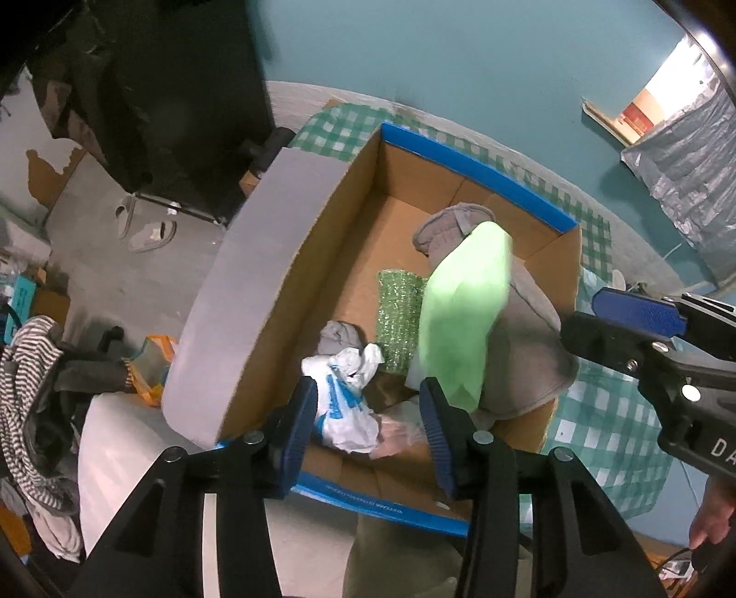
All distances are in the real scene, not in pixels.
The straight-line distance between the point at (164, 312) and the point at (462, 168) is 120 cm.
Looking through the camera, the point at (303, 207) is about 32 cm away.
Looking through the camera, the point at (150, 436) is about 53 cm away.
